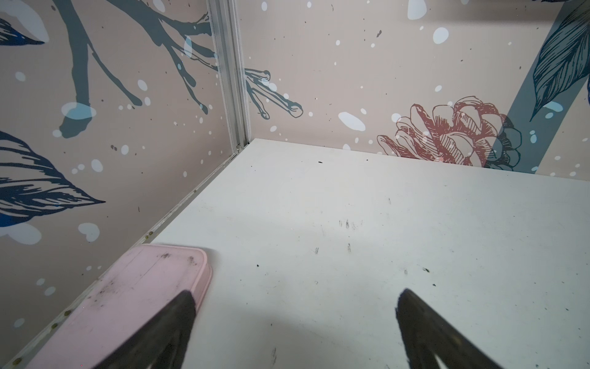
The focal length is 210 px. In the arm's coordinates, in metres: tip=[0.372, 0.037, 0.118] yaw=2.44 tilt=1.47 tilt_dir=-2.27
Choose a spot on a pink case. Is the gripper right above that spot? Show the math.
Pink case: at (143, 287)
Spot straight below the gripper: below the image
Error right in the image ~ -0.130 m
Error up in the image ~ 0.055 m
Image right, in the arm's axes = (cos(yaw), sin(yaw)) = (cos(2.44), sin(2.44)) = (-0.764, 0.645)
Image up, in the arm's axes = (-sin(yaw), cos(yaw)) = (-0.645, -0.764)
Move = error right * image right + error up * image up = -0.130 * (-0.764, 0.645) + 0.055 * (-0.645, -0.764) = (0.064, -0.126) m
Goal = tip + move = (0.372, 0.037) + (0.064, -0.126) = (0.436, -0.089) m
Distance to move = sqrt(0.064**2 + (-0.126)**2) = 0.141 m
Lined up (within 0.02 m)? 0.141 >= 0.02, so no
